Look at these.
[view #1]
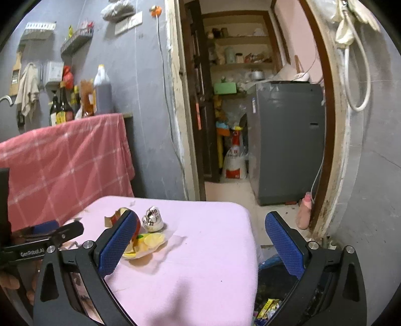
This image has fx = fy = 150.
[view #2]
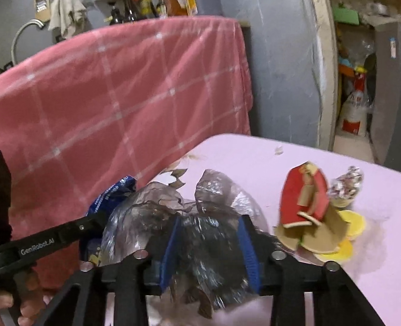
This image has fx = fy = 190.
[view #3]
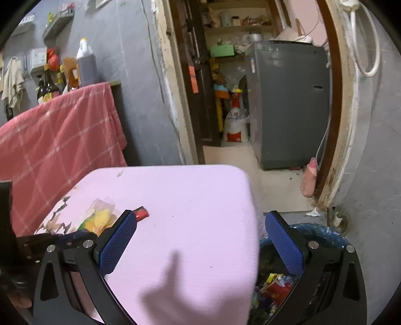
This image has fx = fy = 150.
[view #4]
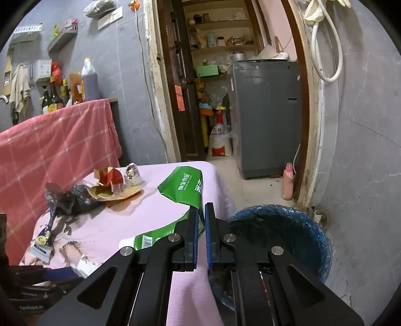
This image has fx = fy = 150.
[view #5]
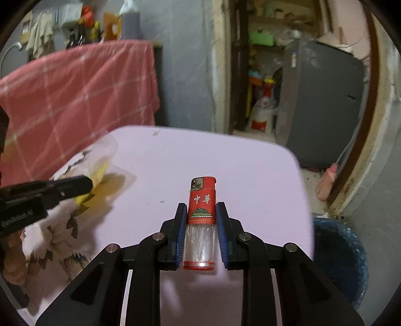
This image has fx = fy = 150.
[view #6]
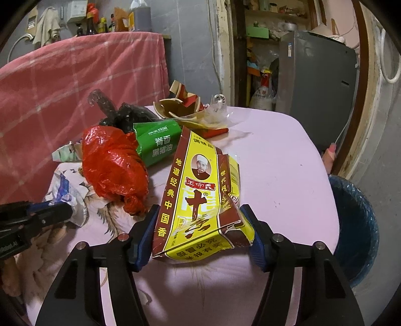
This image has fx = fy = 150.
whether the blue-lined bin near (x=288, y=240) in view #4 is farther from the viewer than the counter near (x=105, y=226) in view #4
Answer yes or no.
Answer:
yes
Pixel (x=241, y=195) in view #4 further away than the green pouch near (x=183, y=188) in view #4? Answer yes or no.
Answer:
yes
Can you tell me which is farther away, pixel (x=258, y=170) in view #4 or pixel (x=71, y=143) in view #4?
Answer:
pixel (x=258, y=170) in view #4
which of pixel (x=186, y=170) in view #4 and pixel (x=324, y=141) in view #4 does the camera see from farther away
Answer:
pixel (x=324, y=141) in view #4
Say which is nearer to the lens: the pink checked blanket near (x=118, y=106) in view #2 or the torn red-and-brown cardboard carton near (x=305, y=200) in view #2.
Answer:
the torn red-and-brown cardboard carton
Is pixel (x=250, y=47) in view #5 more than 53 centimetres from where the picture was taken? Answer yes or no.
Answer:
yes
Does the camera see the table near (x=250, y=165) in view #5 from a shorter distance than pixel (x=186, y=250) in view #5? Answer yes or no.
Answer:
no
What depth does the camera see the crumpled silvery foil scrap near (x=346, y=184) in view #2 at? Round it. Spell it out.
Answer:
fifteen centimetres
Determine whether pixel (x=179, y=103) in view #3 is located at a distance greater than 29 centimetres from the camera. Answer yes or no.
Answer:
yes
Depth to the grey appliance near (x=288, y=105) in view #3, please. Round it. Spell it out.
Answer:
seventy-three centimetres
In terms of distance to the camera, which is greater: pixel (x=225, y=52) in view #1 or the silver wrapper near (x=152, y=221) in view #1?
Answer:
pixel (x=225, y=52) in view #1
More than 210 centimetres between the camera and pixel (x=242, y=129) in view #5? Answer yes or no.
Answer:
no
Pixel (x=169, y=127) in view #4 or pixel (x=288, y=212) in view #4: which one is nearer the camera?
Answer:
pixel (x=288, y=212) in view #4
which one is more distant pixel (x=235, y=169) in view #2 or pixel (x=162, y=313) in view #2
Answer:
pixel (x=235, y=169) in view #2
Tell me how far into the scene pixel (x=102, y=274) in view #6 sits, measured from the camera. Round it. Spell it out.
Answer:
nine centimetres
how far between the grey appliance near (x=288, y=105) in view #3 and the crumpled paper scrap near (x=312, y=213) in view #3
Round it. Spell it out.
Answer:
sixty-two centimetres
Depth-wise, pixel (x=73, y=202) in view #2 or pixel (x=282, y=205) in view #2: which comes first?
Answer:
pixel (x=282, y=205) in view #2
